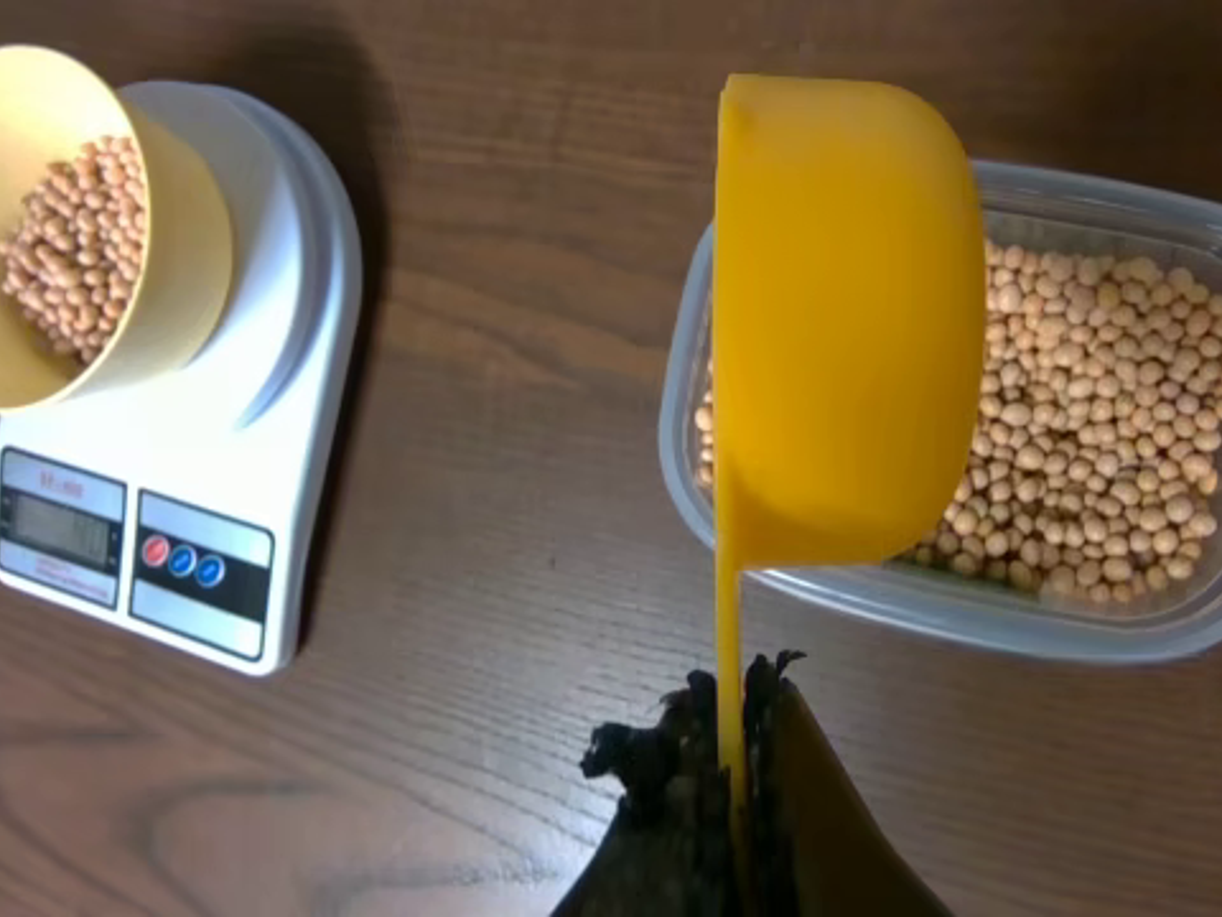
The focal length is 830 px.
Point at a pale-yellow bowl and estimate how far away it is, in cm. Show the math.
Position in the image: (14, 110)
Endpoints: (67, 57), (67, 396)
Size in the image = 396 - 57 = 339 px
Physical size ~ 11.5 cm
Distance from the camera = focal length * physical size / size in the image = 830 * 11.5 / 339 = 28.2 cm
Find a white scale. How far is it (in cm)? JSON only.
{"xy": [161, 472], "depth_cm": 32.6}
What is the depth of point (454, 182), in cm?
32.2
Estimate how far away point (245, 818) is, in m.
0.343
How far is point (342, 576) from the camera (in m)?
0.332
